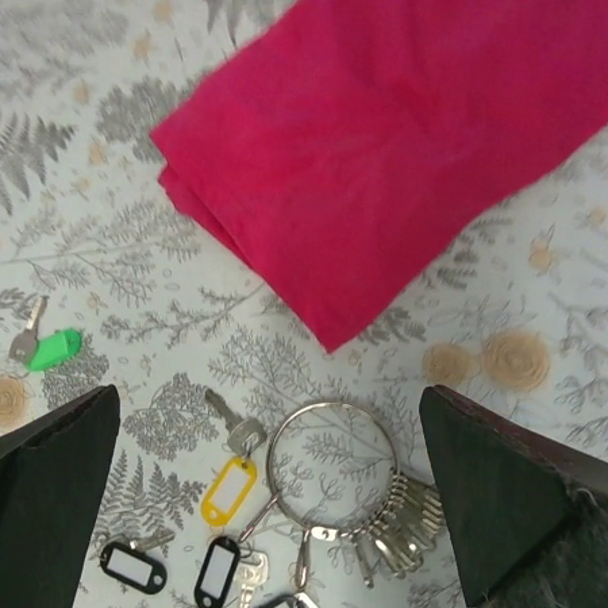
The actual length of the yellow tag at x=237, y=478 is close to 4.9 centimeters.
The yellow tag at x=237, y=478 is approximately 2.1 centimeters in width.
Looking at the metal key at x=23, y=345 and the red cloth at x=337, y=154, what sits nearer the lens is the red cloth.
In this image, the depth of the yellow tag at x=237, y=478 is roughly 34.2 centimeters.
